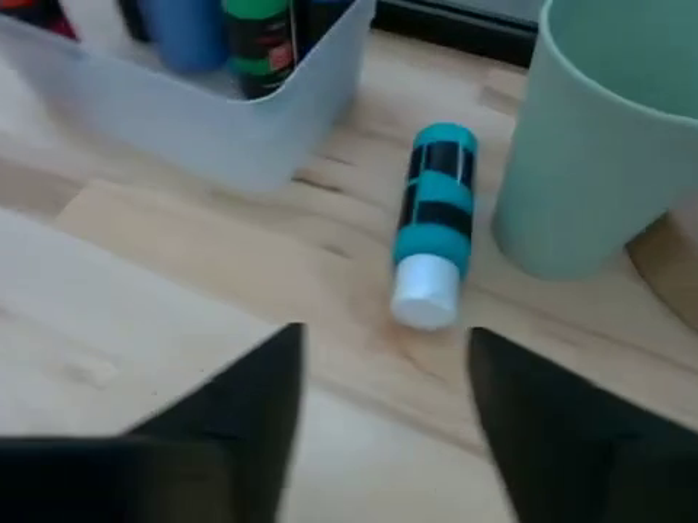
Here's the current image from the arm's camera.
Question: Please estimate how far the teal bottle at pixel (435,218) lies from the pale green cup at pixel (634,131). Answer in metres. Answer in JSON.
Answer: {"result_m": 0.079}

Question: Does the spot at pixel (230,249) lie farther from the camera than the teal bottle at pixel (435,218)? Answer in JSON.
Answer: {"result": true}

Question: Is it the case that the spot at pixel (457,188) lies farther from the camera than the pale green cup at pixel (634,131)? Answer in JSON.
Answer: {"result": true}

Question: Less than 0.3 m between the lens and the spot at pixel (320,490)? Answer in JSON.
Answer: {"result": true}

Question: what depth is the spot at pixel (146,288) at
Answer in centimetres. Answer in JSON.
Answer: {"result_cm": 21.7}

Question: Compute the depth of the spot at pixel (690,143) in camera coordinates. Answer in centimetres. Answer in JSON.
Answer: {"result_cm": 14.0}

